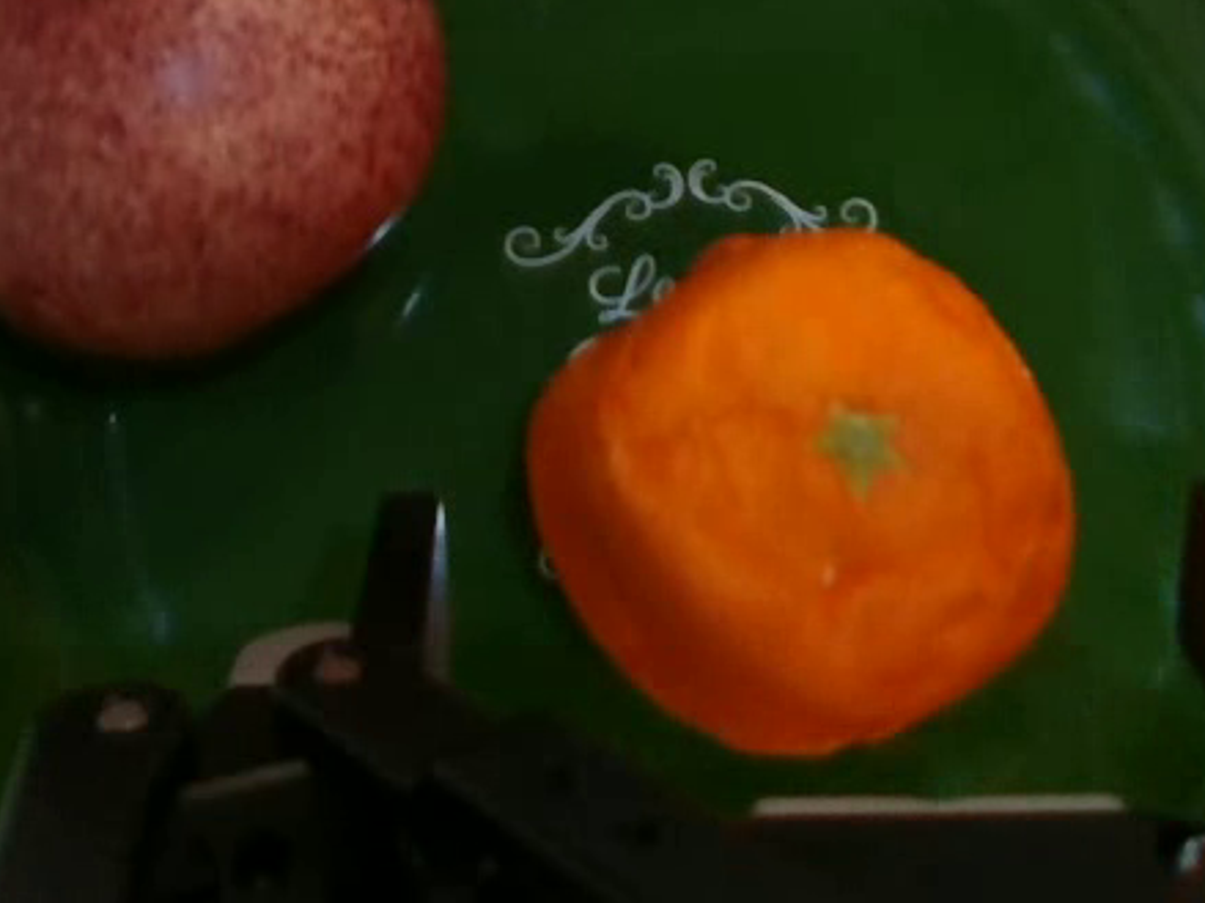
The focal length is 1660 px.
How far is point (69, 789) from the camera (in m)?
0.113
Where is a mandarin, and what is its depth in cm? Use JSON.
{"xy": [802, 481], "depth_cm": 18.5}
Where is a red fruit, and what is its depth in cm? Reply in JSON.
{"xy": [166, 97], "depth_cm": 18.1}
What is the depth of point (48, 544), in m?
0.221
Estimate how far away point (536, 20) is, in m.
0.247
